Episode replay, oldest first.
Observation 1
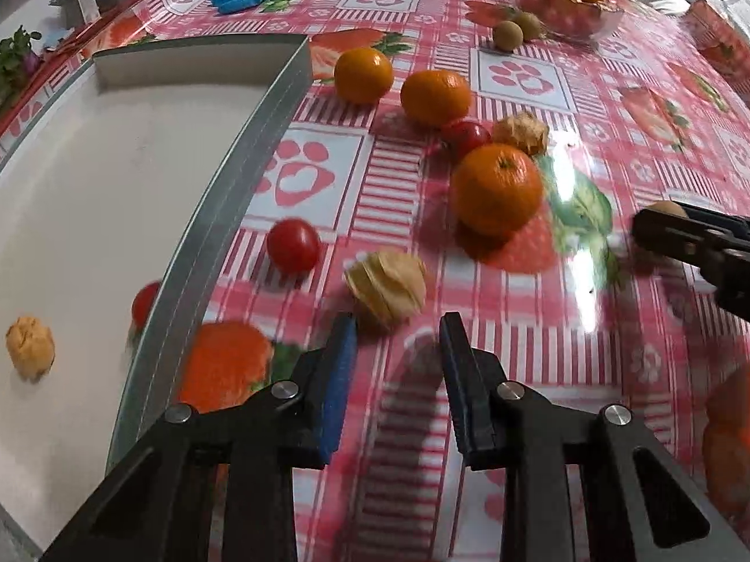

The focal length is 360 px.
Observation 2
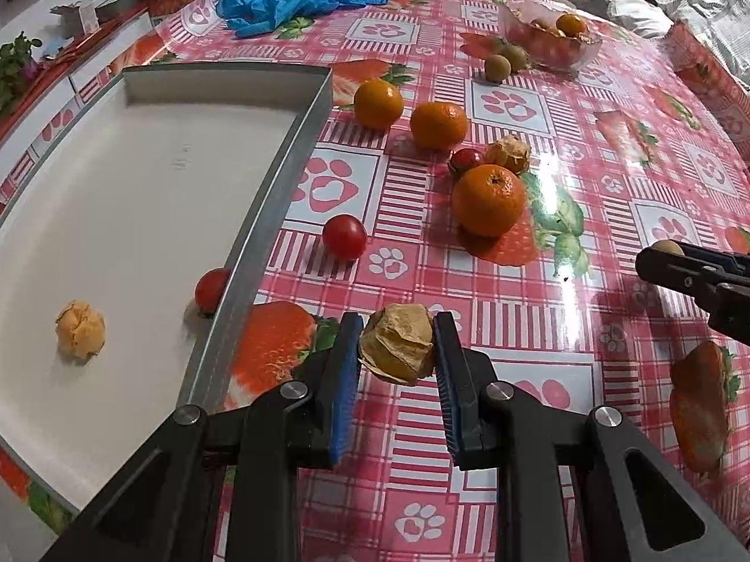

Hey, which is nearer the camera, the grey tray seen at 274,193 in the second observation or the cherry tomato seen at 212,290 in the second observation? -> cherry tomato
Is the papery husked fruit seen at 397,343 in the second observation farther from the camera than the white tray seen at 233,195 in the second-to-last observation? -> no
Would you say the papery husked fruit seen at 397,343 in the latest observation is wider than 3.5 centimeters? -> no
